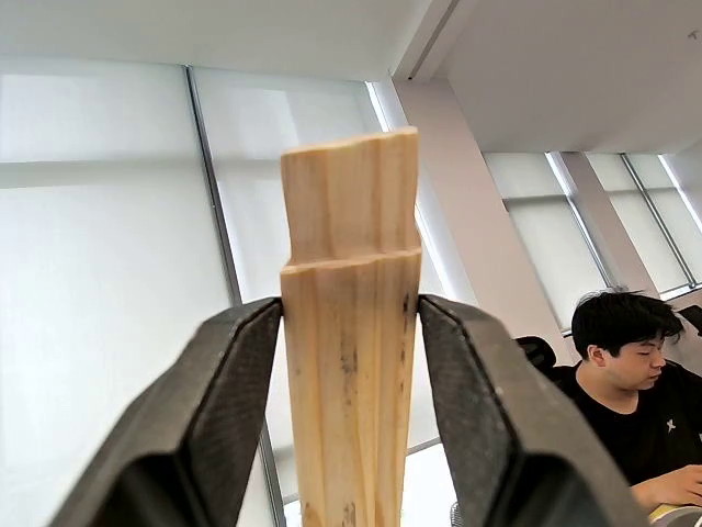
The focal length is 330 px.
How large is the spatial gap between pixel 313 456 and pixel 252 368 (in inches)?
1.98

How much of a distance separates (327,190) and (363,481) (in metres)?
0.095

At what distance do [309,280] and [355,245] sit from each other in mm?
17

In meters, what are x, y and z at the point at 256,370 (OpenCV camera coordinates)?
(-0.022, 0.020, 0.079)

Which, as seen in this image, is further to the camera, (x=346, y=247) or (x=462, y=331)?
(x=346, y=247)

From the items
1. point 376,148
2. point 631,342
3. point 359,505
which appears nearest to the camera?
point 376,148

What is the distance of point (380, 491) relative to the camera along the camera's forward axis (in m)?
0.113

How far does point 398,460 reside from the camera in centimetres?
11.2

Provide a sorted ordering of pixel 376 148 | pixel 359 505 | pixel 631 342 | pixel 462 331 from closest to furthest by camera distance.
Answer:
pixel 462 331
pixel 376 148
pixel 359 505
pixel 631 342

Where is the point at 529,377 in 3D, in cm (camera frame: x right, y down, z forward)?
(3.2, 1.7, 6.0)

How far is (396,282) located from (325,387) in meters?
0.039

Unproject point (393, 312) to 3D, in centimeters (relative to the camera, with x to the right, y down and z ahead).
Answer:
(1.3, 0.8, 10.0)

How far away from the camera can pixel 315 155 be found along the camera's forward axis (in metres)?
0.094

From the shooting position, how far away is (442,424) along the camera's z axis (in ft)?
0.259

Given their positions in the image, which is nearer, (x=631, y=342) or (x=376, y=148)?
(x=376, y=148)

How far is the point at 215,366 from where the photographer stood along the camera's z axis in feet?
0.209

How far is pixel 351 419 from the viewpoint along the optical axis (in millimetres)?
106

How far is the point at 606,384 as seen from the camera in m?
0.914

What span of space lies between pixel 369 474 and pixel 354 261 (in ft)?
0.234

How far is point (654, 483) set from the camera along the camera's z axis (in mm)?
723

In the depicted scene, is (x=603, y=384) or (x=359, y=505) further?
(x=603, y=384)

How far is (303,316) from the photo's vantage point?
9.9 cm
